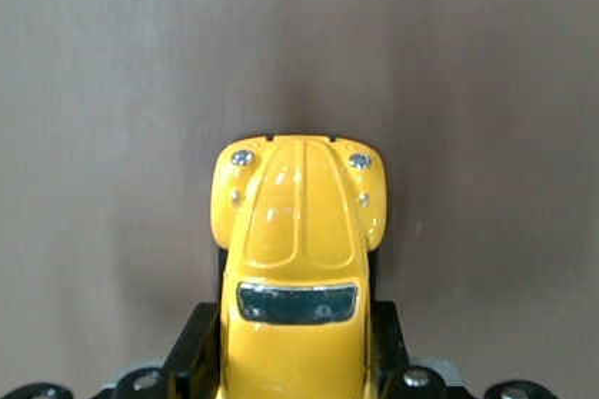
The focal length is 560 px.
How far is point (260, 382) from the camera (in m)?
0.131
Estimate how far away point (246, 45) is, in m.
0.156
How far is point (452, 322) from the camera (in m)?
0.171
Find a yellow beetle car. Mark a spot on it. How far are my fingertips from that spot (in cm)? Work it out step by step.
Where the fingertips would meet: at (294, 331), depth ≈ 16.4 cm
Yellow beetle car: at (298, 200), depth ≈ 13.7 cm
Forward = object depth - fingertip depth = 13.7 - 16.4 = -2.7 cm
Right of the fingertips ≈ 0.3 cm
Down from the fingertips ≈ -4.3 cm
Distance = √(forward² + right² + down²) = √((-2.7)² + 0.3² + (-4.3)²) = 5.1 cm
